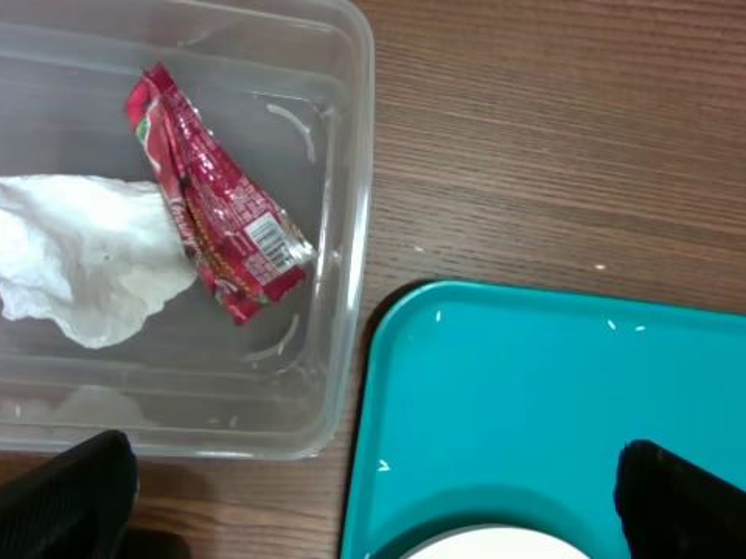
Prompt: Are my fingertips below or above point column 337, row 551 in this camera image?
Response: above

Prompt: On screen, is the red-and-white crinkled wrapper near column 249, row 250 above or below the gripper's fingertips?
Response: above

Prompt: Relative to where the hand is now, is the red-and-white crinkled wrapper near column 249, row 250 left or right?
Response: left

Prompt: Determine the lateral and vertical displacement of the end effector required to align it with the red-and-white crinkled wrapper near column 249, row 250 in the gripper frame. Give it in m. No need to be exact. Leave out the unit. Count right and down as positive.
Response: [-0.07, 0.04]

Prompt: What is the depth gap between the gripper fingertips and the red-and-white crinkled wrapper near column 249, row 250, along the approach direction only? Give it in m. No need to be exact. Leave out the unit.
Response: 0.19

